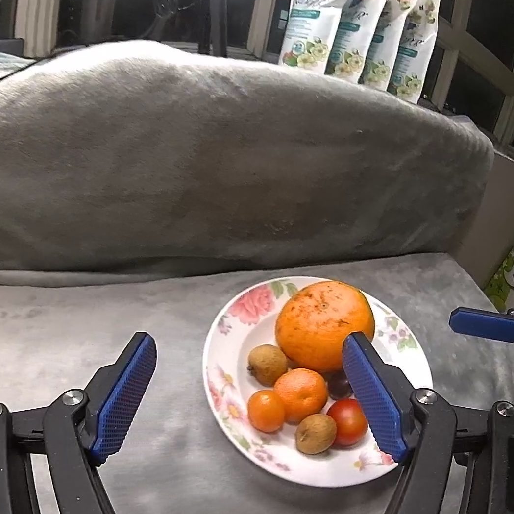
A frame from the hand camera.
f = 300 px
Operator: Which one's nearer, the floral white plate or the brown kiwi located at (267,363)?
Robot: brown kiwi
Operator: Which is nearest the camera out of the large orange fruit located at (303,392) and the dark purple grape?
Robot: large orange fruit
